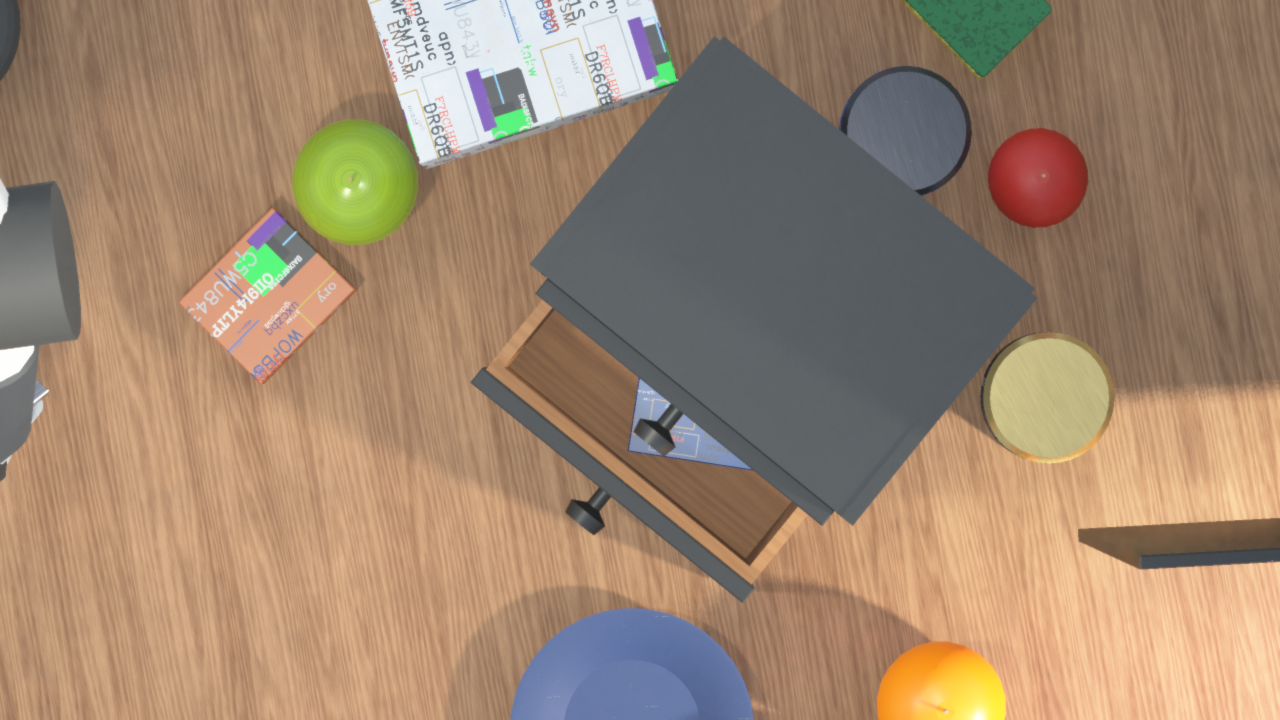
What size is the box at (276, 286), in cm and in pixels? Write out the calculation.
True span ≈ 8.8 cm
Endpoints: (220, 343), (315, 248)
Span in pixels = √((315 − 220)² + (343 − 248)²) = 134 px
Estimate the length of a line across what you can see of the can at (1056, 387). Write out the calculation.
True span ≈ 8.5 cm
Endpoints: (1001, 443), (1093, 351)
Span in pixels = √((1093 − 1001)² + (443 − 351)²) = 130 px
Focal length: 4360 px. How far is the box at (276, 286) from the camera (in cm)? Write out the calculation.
Distance = focal length × true span ÷ span in pixels = 4360 × 8.8 ÷ 134 = 286.3 cm
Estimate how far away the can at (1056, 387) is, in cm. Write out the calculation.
Distance = focal length × true span ÷ span in pixels = 4360 × 8.5 ÷ 130 = 285.1 cm
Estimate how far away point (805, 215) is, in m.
2.56
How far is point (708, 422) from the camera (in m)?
2.58
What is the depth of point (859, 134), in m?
2.82
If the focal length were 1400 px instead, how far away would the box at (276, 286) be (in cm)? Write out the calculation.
Distance = focal length × true span ÷ span in pixels = 1400 × 8.8 ÷ 134 = 91.9 cm
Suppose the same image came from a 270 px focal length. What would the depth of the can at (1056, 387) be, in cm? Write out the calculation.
Distance = focal length × true span ÷ span in pixels = 270 × 8.5 ÷ 130 = 17.7 cm
